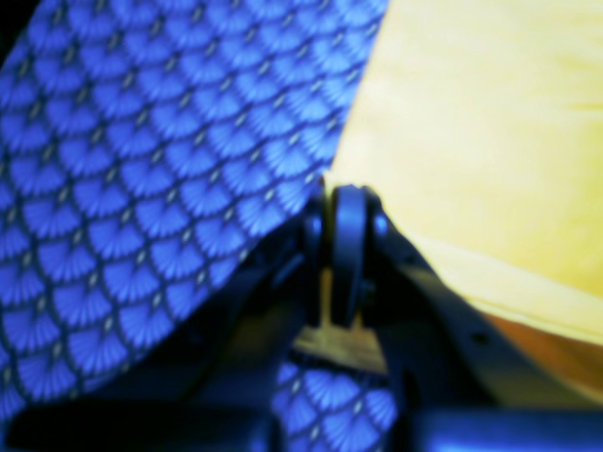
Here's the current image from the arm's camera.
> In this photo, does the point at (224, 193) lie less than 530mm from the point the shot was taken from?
Yes
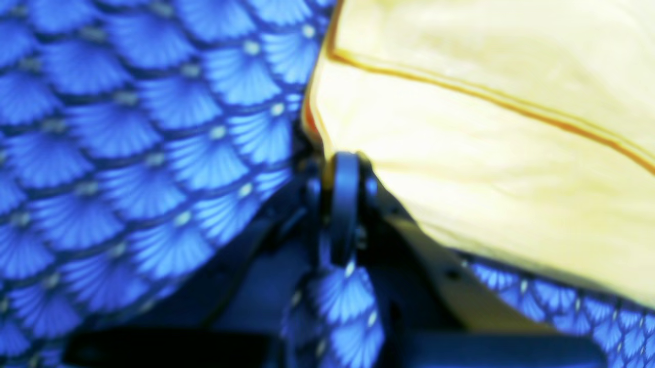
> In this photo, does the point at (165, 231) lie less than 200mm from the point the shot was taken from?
Yes
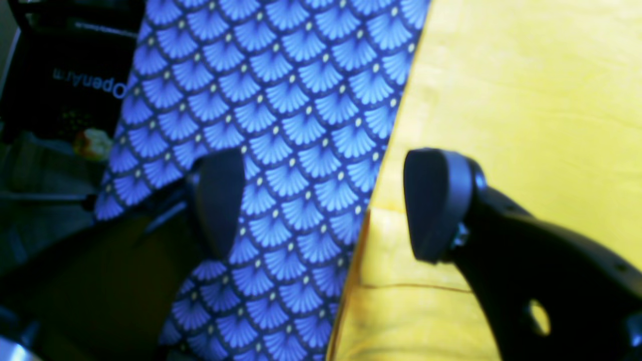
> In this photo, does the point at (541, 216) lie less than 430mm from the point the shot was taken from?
Yes
